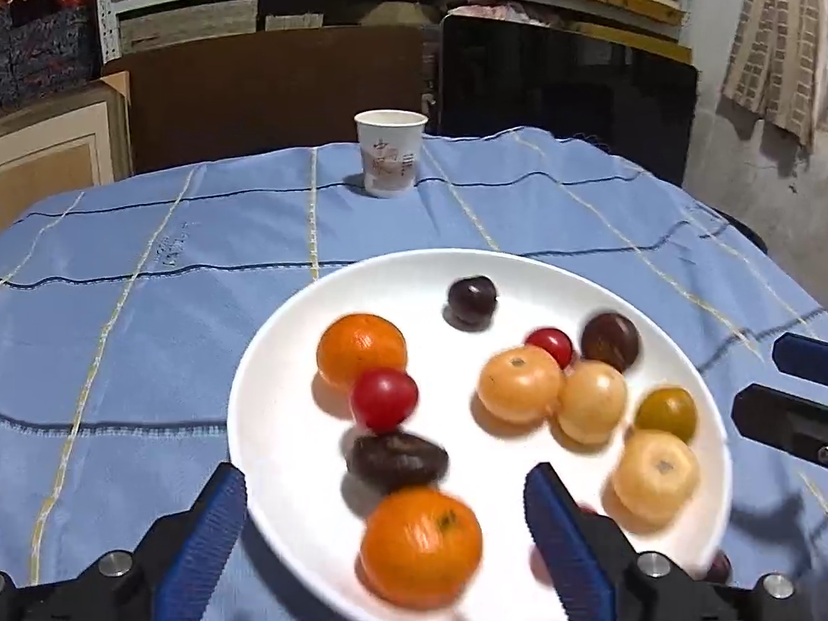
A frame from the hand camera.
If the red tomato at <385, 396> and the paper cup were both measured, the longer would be the paper cup.
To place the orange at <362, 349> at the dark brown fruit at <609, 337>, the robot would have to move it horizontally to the right in the image.
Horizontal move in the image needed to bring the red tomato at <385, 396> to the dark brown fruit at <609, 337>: right.
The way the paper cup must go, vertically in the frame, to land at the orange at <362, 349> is down.
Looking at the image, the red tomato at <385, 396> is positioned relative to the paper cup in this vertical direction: down.
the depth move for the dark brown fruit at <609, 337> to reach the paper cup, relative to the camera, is farther
